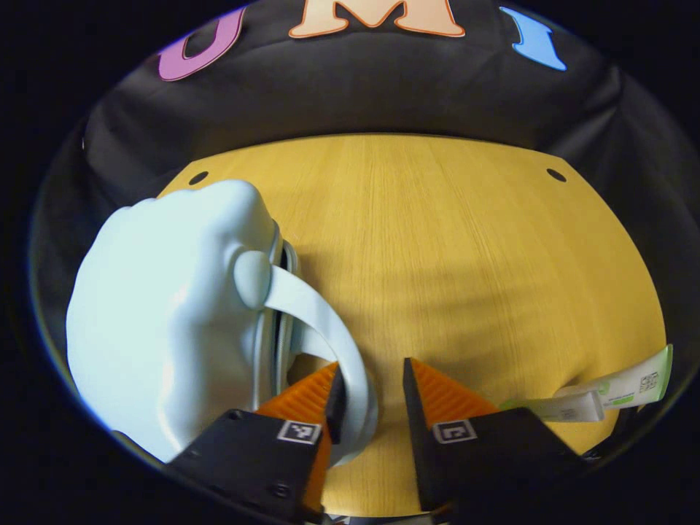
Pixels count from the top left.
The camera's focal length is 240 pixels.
Depth to the spot at (404,259), please.

Approximately 10.2 inches

From the camera's point of view, which is nearer: the spot at (520,333) or the spot at (249,373)?

The spot at (249,373)

How far from the camera would you say the spot at (238,337) is?

Approximately 4.5 inches

The spot at (472,130): less than 11 inches from camera? (Y/N)

N

Tell me how far into the scene the spot at (394,410) sits, measured from the camera.

Approximately 6.6 inches

What is the distance between the camera and the spot at (555,160)?

Approximately 15.3 inches

Estimate the distance that separates the spot at (249,373) and the spot at (238,337).

Approximately 1.0 inches

